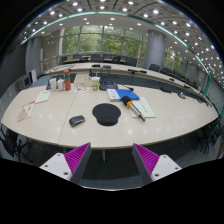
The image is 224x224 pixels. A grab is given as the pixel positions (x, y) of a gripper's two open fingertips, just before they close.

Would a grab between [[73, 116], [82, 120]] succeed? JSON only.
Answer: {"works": false, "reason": "finger_hits_object"}

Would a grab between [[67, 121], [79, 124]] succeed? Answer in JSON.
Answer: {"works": true}

